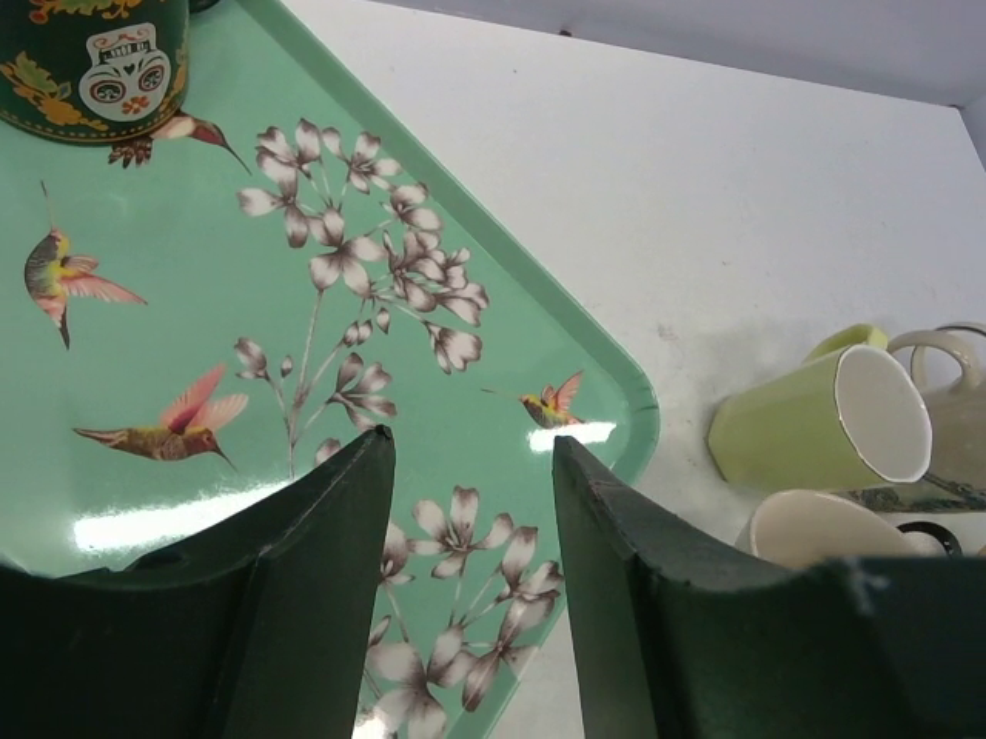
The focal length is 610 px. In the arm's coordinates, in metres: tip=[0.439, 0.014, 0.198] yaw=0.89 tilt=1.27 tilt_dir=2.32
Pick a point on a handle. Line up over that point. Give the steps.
Handle: pixel (918, 339)
Spot straight below the gripper: (331, 521)
Error right in the picture: about 0.347 m
Error up in the picture: about 0.126 m
Picture right, in the arm's axes = (cos(yaw), sin(yaw)) = (cos(0.89), sin(0.89)) = (0.629, 0.777)
Picture up, in the arm's axes = (-sin(yaw), cos(yaw)) = (-0.777, 0.629)
Move = error right * picture right + error up * picture up = 0.347 * (0.629, 0.777) + 0.126 * (-0.777, 0.629) = (0.120, 0.349) m
Goal = tip + move = (0.439, 0.014) + (0.120, 0.349) = (0.559, 0.363) m
Length of the move = sqrt(0.120^2 + 0.349^2) = 0.369 m
Lined up before moving (within 0.02 m)? 0.369 >= 0.02, so no
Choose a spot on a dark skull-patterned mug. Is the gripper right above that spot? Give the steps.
Dark skull-patterned mug: pixel (94, 70)
Spot straight below the gripper: (331, 521)
Error right in the picture: about -0.132 m
Error up in the picture: about 0.174 m
Picture right, in the arm's axes = (cos(yaw), sin(yaw)) = (cos(0.89), sin(0.89)) = (0.629, 0.777)
Picture up, in the arm's axes = (-sin(yaw), cos(yaw)) = (-0.777, 0.629)
Move = error right * picture right + error up * picture up = -0.132 * (0.629, 0.777) + 0.174 * (-0.777, 0.629) = (-0.218, 0.007) m
Goal = tip + move = (0.439, 0.014) + (-0.218, 0.007) = (0.221, 0.021) m
Length of the move = sqrt((-0.218)^2 + 0.007^2) = 0.218 m
Lined up (within 0.02 m)? 0.218 >= 0.02, so no
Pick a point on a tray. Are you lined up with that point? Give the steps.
Tray: pixel (367, 288)
Spot straight below the gripper: (331, 521)
Error right in the picture: about 0.006 m
Error up in the picture: about 0.130 m
Picture right, in the arm's axes = (cos(yaw), sin(yaw)) = (cos(0.89), sin(0.89)) = (0.629, 0.777)
Picture up, in the arm's axes = (-sin(yaw), cos(yaw)) = (-0.777, 0.629)
Move = error right * picture right + error up * picture up = 0.006 * (0.629, 0.777) + 0.130 * (-0.777, 0.629) = (-0.097, 0.086) m
Goal = tip + move = (0.439, 0.014) + (-0.097, 0.086) = (0.342, 0.100) m
Length of the move = sqrt((-0.097)^2 + 0.086^2) = 0.130 m
Lined up (within 0.02 m)? 0.130 >= 0.02, so no
